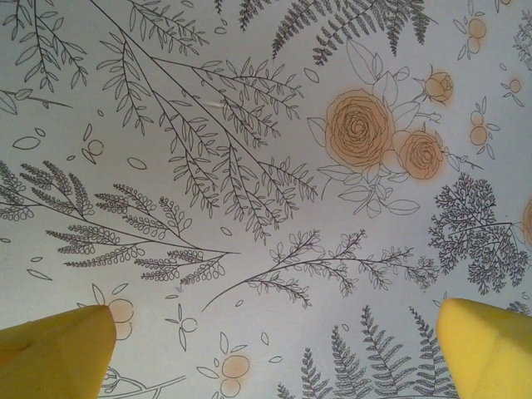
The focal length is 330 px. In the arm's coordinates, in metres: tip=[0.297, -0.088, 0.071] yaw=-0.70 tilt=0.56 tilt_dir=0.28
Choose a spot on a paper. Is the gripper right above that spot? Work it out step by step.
Paper: at (270, 179)
Where the gripper would land: (233, 276)
Error right in the image ≈ 0.018 m
Error up in the image ≈ 0.044 m
Image right, in the arm's axes = (cos(yaw), sin(yaw)) = (cos(-0.70), sin(-0.70)) = (0.765, -0.644)
Image up, in the arm's axes = (-sin(yaw), cos(yaw)) = (0.644, 0.765)
Move = error right · image right + error up · image up = 0.018 · (0.765, -0.644) + 0.044 · (0.644, 0.765) = (0.042, 0.022) m
New position = tip + move = (0.297, -0.088) + (0.042, 0.022) = (0.339, -0.066) m
Length of the move = √(0.042² + 0.022²) = 0.047 m
Lined up (within 0.02 m)? 0.047 ≥ 0.02, so no
